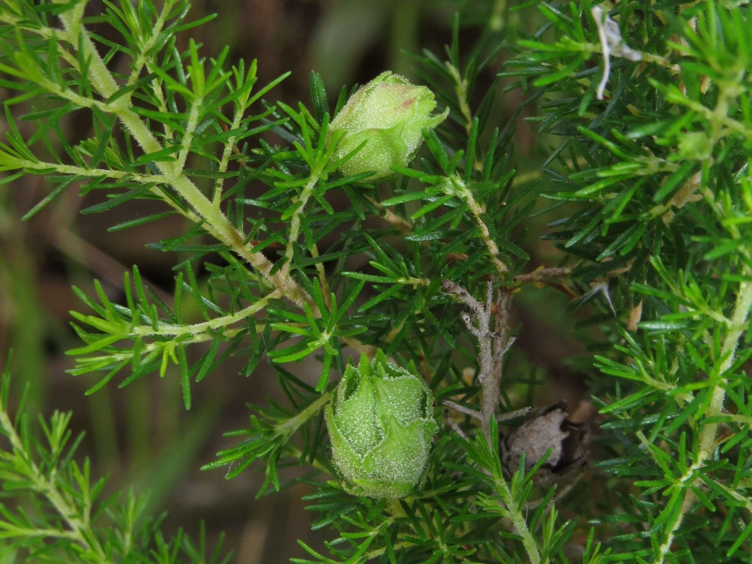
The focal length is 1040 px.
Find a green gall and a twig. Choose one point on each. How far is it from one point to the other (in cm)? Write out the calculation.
Green gall: pixel (381, 427), depth ≈ 10.1 cm
Twig: pixel (487, 344), depth ≈ 11.2 cm
Difference in the image plane ≈ 1.4 cm
Depth difference = 11.2 - 10.1 = 1.1 cm
Distance = √(difference in the image plane² + depth difference²) = √(1.4² + 1.1²) = 1.8 cm
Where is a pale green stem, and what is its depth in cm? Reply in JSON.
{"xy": [187, 183], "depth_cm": 10.4}
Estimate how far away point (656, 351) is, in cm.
10.2
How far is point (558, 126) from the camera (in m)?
0.11
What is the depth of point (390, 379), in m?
0.10
